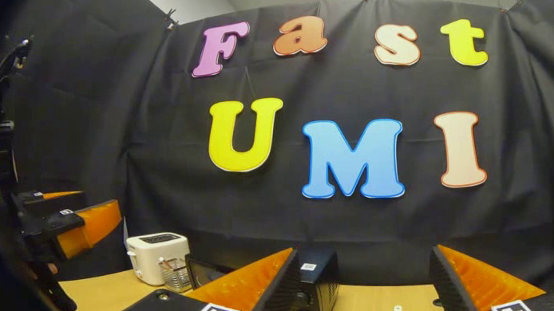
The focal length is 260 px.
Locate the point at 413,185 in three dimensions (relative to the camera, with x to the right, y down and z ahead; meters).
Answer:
(0.410, 0.109, 0.692)

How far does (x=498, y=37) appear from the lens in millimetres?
624

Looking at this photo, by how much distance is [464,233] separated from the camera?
1.953 ft

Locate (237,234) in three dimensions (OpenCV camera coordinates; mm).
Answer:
(-161, 320, 900)

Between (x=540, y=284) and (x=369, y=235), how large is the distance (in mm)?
672

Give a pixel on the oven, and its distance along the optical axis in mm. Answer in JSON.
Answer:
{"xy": [312, 291], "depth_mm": 432}

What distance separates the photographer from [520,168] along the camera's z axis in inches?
20.93

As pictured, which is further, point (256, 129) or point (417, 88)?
point (256, 129)

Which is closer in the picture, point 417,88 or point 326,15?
point 417,88

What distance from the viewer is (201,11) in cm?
200.8

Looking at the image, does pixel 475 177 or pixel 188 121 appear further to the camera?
pixel 188 121

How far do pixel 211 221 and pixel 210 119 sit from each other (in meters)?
0.449

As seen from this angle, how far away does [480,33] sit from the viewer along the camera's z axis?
661 mm

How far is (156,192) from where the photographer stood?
1070 millimetres

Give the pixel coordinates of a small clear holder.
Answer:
(172, 275)

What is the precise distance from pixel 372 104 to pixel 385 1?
580mm

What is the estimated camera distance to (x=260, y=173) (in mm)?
898

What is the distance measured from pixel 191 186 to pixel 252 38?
0.745 metres

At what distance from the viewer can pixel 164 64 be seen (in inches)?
45.04
